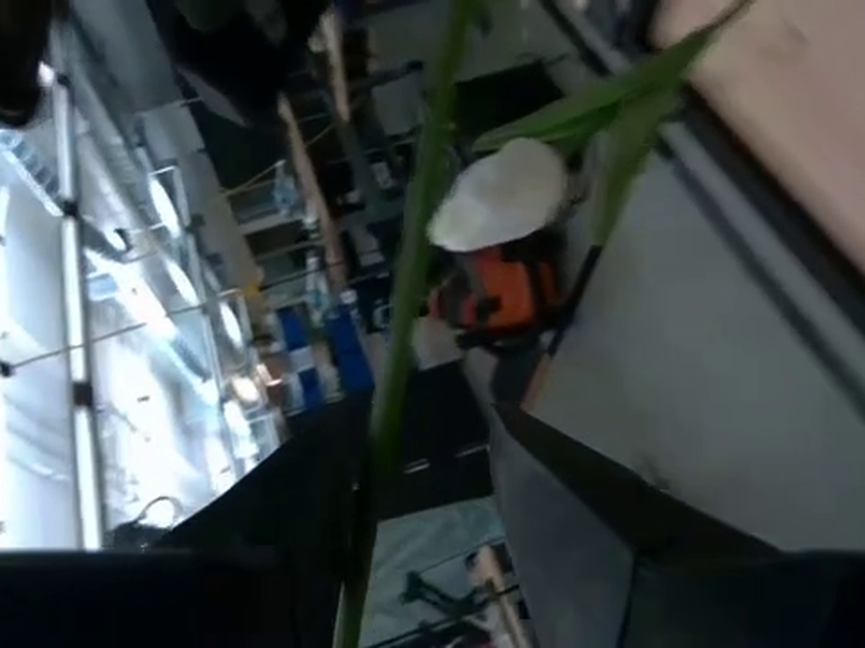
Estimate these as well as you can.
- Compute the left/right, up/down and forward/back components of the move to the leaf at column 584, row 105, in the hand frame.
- 7 cm to the right / 6 cm up / 13 cm forward
